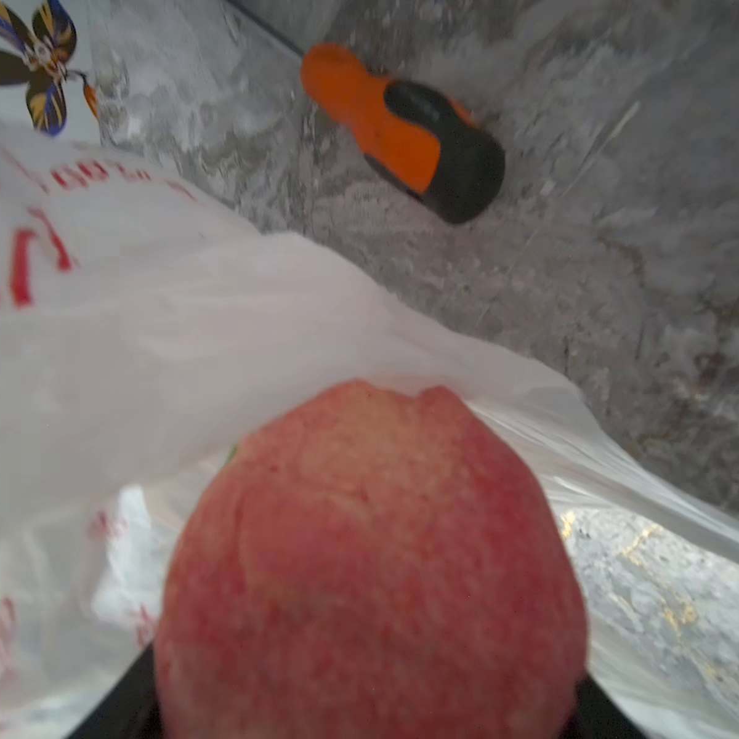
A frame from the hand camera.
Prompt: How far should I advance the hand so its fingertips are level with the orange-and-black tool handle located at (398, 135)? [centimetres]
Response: Still 9.8 cm.

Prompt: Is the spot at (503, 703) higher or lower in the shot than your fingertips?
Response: In the shot, the spot at (503, 703) appears lower than the fingertips.

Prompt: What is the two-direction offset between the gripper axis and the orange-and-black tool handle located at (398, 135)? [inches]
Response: The gripper should go 0.5 in to the right and 3.5 in up.

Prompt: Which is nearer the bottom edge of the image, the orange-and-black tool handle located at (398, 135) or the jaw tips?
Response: The jaw tips are closer to the bottom edge than the orange-and-black tool handle located at (398, 135).

